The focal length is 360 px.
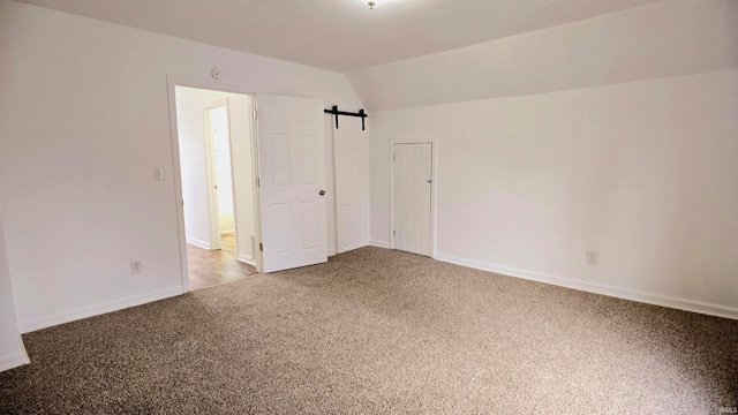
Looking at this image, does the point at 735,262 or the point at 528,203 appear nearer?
the point at 735,262

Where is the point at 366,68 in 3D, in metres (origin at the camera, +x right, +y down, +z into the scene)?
(-0.04, -1.77, 4.60)

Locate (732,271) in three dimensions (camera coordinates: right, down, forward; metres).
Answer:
(3.01, 0.53, 2.98)

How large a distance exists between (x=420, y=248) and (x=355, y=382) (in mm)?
2996

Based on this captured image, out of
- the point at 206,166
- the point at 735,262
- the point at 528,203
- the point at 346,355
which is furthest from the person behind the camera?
the point at 206,166

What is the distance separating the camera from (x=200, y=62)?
360 cm

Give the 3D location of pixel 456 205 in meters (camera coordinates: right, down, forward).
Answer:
(1.11, -0.02, 4.61)

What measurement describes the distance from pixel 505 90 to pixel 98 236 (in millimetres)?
4224

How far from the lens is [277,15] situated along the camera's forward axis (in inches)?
113

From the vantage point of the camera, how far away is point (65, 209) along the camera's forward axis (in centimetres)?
295

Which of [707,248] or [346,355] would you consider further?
[707,248]

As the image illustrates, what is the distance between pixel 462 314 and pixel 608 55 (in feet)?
8.50

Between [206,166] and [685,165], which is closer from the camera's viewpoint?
[685,165]

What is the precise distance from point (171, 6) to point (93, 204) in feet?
5.78

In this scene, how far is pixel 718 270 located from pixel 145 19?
5210 mm

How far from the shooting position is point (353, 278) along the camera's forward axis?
4.06 meters

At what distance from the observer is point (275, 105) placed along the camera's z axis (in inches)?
164

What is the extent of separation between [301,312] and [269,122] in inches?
87.1

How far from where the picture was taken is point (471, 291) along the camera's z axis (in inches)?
144

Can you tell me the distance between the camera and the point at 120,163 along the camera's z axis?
10.5 ft

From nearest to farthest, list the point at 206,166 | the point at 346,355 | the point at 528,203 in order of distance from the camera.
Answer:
the point at 346,355
the point at 528,203
the point at 206,166

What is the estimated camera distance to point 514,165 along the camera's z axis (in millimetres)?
4062

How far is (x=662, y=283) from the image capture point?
327 cm
